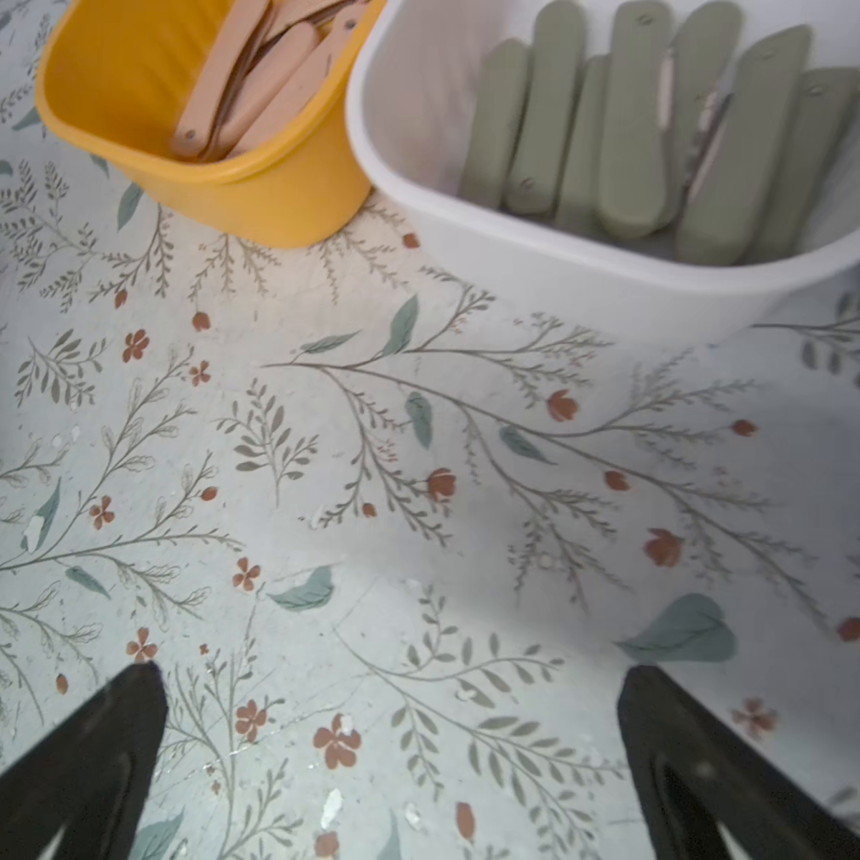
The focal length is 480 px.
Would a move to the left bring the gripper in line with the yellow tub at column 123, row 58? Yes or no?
Yes.

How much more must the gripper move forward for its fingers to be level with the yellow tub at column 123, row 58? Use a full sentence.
Depth-wise, along the approach, the yellow tub at column 123, row 58 lies in front of the fingers by 9.3 in.

